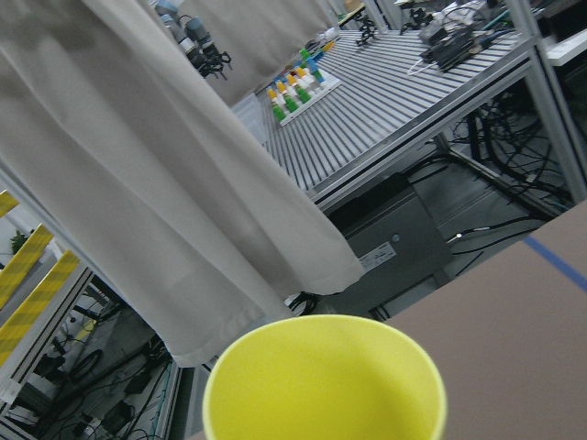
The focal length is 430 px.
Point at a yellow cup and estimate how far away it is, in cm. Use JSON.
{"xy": [321, 376], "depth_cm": 18.3}
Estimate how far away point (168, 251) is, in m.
1.106
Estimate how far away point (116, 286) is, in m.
1.080
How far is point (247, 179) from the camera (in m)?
0.985
